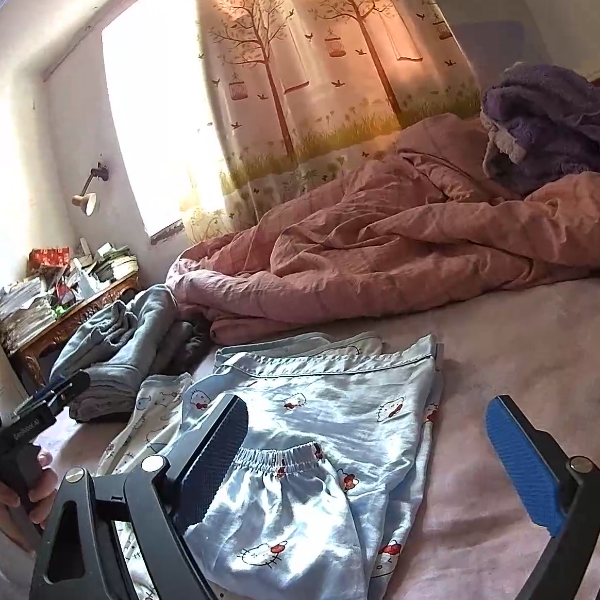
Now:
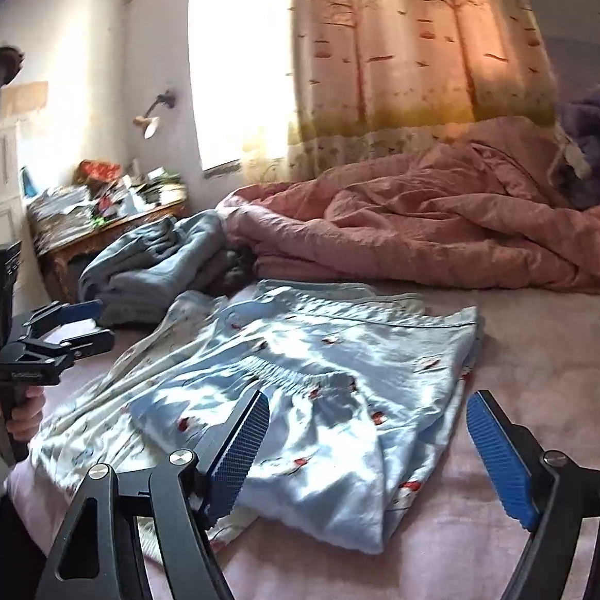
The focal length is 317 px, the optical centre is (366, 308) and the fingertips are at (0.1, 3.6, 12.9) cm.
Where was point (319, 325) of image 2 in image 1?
[280, 388]
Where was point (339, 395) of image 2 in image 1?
[305, 469]
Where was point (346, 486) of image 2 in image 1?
[324, 566]
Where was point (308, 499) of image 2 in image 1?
[292, 584]
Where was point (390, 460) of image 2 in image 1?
[366, 527]
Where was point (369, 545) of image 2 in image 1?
out of view
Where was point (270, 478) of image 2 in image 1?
[253, 568]
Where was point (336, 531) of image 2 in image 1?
out of view
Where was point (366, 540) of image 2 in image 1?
out of view
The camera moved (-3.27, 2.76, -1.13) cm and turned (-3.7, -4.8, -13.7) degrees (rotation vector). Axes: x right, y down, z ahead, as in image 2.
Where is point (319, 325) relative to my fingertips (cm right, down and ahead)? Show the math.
In image 1: (280, 388)
Lens distortion: too large to triangulate
Estimated depth ≈ 38.3 cm
Right of the camera = (x - centre x) · depth / focal length = (319 - 366) · 38.3 / 317 = -5.7 cm
Down from the camera = (y - centre y) · depth / focal length = (325 - 308) · 38.3 / 317 = 2.1 cm
From the fingertips = (right, down, depth) - fingertips = (-5.7, 2.1, 38.3) - (0.1, 3.6, 12.9) = (-5.8, -1.5, 25.4) cm
Would closing now pinch that exact spot? no
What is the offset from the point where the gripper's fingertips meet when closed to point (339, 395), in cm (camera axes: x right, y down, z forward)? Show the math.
In image 1: (305, 469)
Lens distortion: too large to triangulate
Estimated depth ≈ 23.2 cm
Right of the camera = (x - centre x) · depth / focal length = (339 - 366) · 23.2 / 317 = -2.0 cm
Down from the camera = (y - centre y) · depth / focal length = (395 - 308) · 23.2 / 317 = 6.4 cm
From the fingertips = (right, down, depth) - fingertips = (-2.0, 6.4, 23.2) - (0.1, 3.6, 12.9) = (-2.1, 2.8, 10.3) cm
Would closing now pinch that exact spot? no
